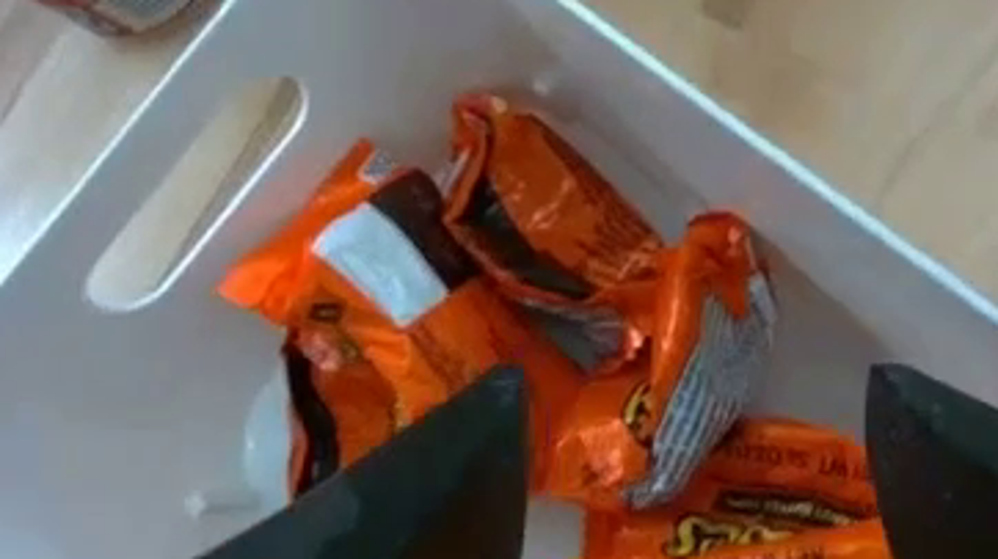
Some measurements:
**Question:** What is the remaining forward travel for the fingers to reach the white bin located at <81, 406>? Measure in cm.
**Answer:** About 5.6 cm.

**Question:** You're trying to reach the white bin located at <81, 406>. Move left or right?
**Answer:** Left.

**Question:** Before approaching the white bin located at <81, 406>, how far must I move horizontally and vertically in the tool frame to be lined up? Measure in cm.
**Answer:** Left by 11.6 cm; down by 3.4 cm.

